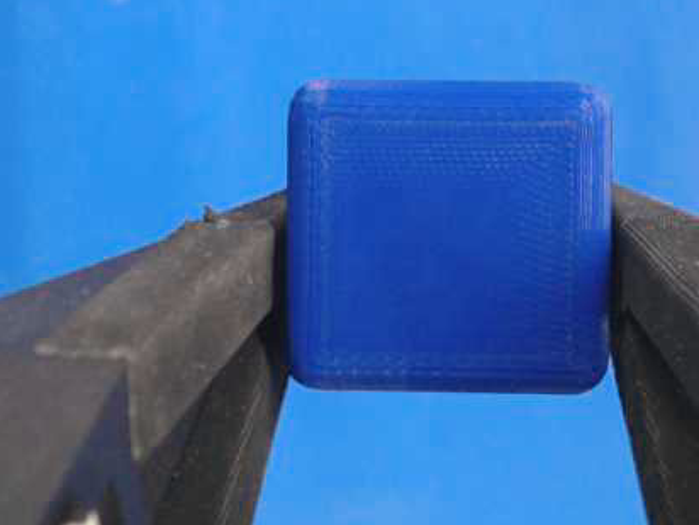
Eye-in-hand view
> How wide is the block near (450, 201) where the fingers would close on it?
about 4.1 centimetres
